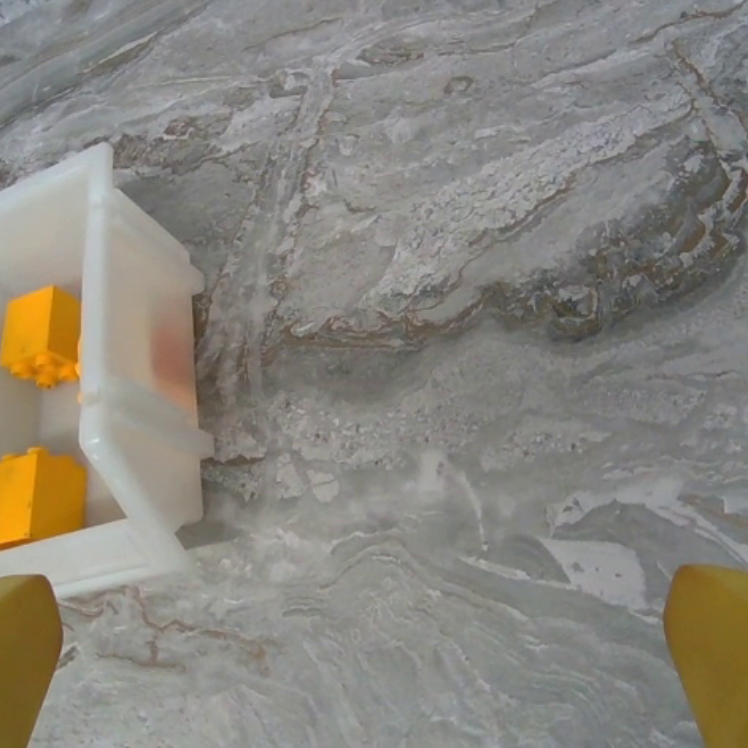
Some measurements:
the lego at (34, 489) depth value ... 275 mm
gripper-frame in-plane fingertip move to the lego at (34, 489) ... left by 145 mm and down by 95 mm
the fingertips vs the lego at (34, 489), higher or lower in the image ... lower
